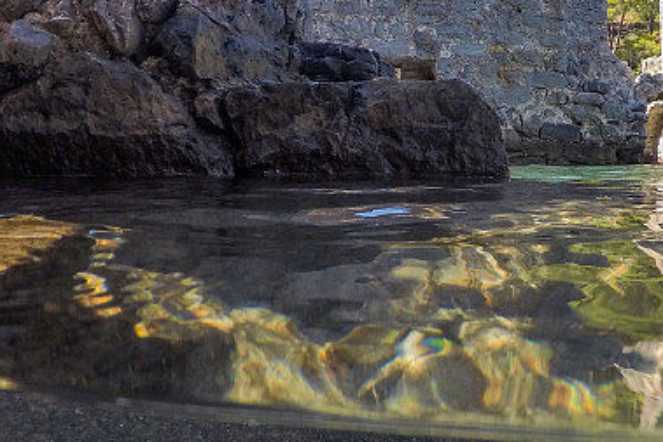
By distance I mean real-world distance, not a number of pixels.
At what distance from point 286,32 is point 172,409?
5.38 metres

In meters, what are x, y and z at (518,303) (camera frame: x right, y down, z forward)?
(0.54, 0.23, 1.98)

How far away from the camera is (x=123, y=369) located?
68.5 inches

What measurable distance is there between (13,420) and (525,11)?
40.0ft

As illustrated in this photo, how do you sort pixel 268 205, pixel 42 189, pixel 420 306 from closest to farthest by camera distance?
1. pixel 420 306
2. pixel 268 205
3. pixel 42 189

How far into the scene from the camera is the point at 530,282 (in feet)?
7.20

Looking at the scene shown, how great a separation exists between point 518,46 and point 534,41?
1.13 feet

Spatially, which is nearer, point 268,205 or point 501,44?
point 268,205

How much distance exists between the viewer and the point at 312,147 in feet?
18.6

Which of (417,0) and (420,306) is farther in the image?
(417,0)

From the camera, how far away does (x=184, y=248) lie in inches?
108

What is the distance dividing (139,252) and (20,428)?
1.86m

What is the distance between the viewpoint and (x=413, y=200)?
164 inches

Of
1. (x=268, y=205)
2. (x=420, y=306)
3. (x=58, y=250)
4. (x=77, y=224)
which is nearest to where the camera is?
(x=420, y=306)

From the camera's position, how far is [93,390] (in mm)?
1752

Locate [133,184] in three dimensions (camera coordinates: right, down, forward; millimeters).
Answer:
(-1239, -226, 5038)

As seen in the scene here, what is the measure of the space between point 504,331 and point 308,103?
4.14 meters

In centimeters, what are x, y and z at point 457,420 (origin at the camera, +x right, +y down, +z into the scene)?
(29, 47, 162)

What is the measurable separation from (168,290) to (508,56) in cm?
1251

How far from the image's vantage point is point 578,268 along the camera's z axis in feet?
7.87

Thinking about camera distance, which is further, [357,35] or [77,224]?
[357,35]

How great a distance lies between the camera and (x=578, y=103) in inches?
525

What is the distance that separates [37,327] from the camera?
1.92 meters
